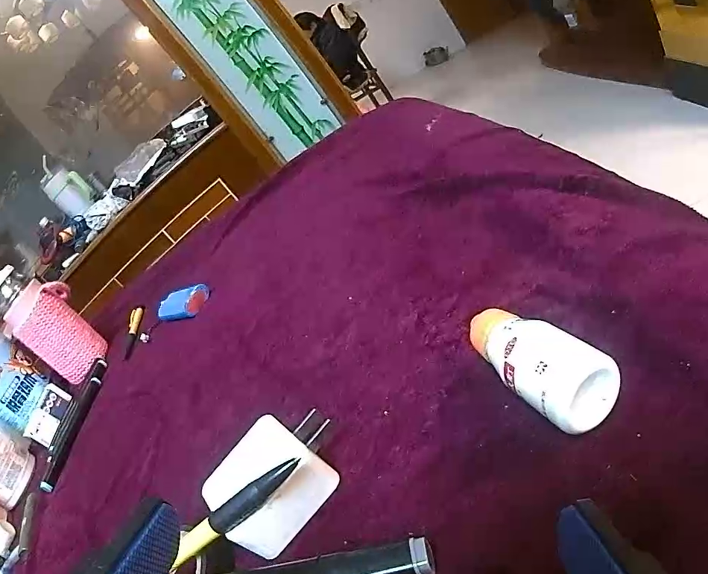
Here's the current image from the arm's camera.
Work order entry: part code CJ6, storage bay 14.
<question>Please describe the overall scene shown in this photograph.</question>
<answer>A surface covered with a dark purple cloth holds a white bottle, a white plug adapter, pens, a blue cylindrical object and several containers along the left side. Behind it are a wooden counter with cluttered items, a glass panel decorated with green bamboo, and a pale floor. Parts of a dark gripper are visible at the bottom edge.</answer>
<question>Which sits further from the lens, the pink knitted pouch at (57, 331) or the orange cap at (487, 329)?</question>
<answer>The pink knitted pouch.</answer>
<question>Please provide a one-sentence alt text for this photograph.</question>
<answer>A white bottle with an orange cap, a white plug adapter and assorted other items lie on a dark purple cloth in a room.</answer>
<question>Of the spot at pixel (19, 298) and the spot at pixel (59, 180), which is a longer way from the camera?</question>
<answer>The spot at pixel (59, 180).</answer>
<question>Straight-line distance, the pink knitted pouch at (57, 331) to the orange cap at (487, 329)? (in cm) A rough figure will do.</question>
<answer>53 cm.</answer>
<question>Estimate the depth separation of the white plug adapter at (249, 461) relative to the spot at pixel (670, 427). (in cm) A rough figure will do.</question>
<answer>7 cm.</answer>
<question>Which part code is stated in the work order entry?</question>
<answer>CJ6</answer>
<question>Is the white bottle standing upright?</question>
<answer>No, it is lying on its side.</answer>
